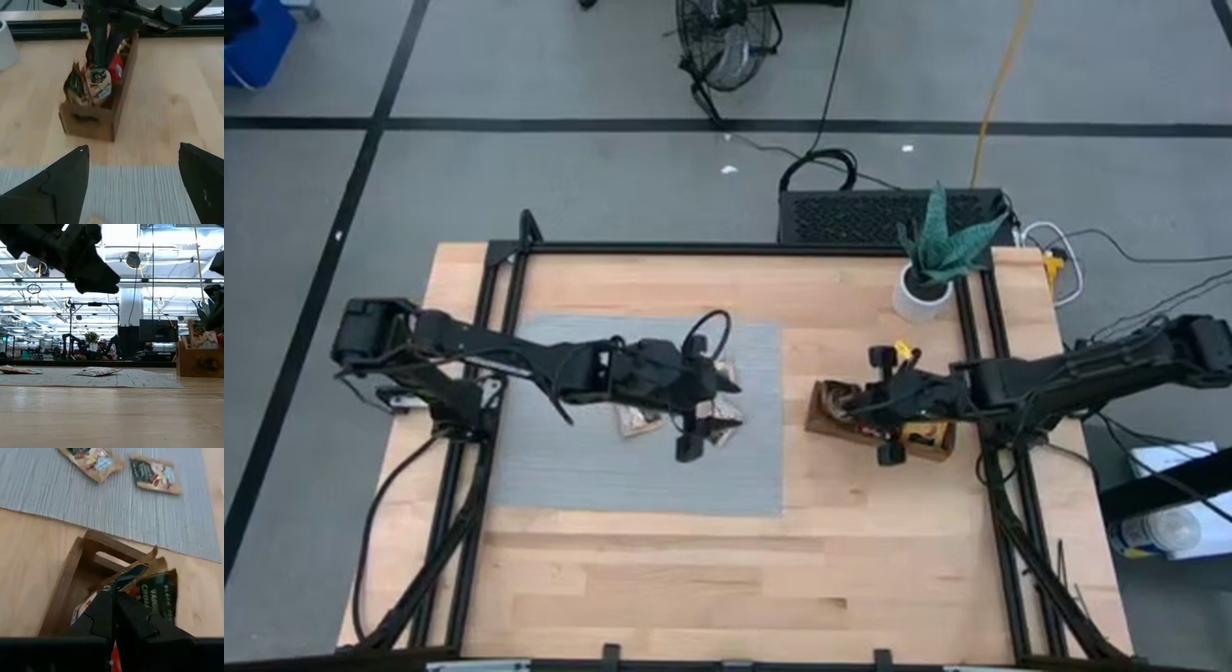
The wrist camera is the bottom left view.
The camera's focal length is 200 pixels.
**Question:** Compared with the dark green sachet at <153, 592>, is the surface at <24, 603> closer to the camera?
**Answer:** Nope.

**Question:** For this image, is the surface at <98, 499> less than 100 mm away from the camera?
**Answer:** Nope.

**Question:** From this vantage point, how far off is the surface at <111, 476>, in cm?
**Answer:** Somewhere near 26.7 cm.

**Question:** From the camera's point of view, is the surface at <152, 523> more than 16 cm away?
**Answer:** Yep.

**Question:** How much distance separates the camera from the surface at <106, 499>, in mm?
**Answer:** I'd estimate 250 mm.

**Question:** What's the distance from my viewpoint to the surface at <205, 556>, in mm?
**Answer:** The camera is 279 mm from the surface at <205, 556>.

